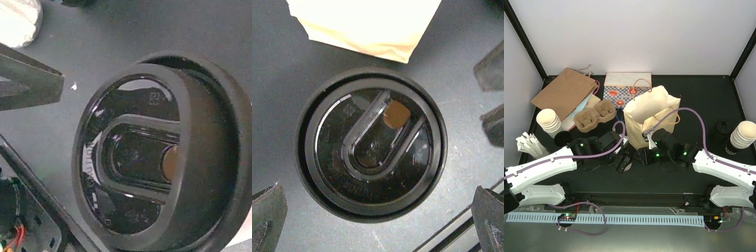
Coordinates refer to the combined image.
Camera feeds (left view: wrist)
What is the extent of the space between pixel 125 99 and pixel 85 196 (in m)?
0.04

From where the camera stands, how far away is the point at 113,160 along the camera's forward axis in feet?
0.47

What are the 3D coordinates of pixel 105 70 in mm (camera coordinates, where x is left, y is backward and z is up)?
(19, -357, 53)

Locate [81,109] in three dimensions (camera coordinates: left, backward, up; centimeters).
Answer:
(4.4, -37.5, 1.7)

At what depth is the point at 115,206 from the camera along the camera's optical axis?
13.8 cm

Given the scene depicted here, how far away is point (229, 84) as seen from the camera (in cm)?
12.1

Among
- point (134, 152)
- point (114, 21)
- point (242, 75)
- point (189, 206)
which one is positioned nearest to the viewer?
point (189, 206)

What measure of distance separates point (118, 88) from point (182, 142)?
4.5cm

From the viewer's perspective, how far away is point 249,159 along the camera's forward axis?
0.11 m

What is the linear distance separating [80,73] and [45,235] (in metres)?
0.17

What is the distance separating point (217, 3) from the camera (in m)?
0.27

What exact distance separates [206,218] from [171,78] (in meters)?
0.05

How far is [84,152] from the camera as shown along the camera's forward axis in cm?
15.5

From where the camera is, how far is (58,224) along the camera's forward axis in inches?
14.03

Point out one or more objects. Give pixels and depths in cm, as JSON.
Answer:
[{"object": "lid", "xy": [154, 160], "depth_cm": 13.2}]

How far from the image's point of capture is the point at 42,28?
46.5 centimetres

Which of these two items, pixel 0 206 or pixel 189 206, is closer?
pixel 189 206

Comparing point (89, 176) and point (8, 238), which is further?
point (8, 238)
